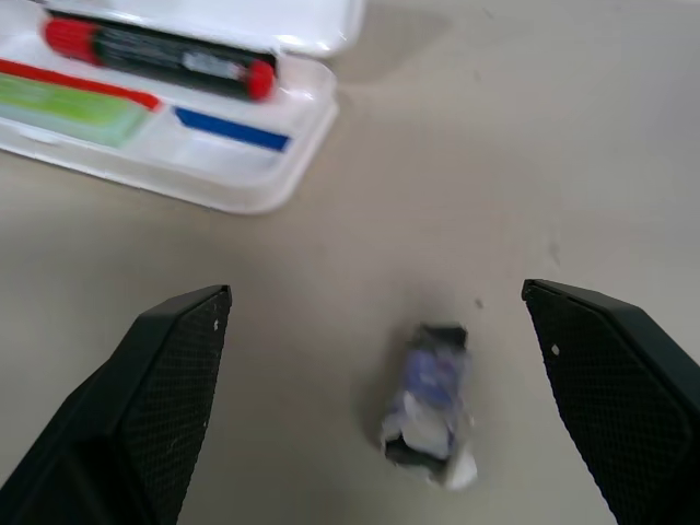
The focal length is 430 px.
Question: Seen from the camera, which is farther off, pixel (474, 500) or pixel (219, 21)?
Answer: It's pixel (219, 21).

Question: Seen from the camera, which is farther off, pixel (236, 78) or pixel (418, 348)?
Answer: It's pixel (236, 78).

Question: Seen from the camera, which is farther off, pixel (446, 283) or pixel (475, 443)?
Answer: It's pixel (446, 283).

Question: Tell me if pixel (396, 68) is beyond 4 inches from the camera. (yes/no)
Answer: yes

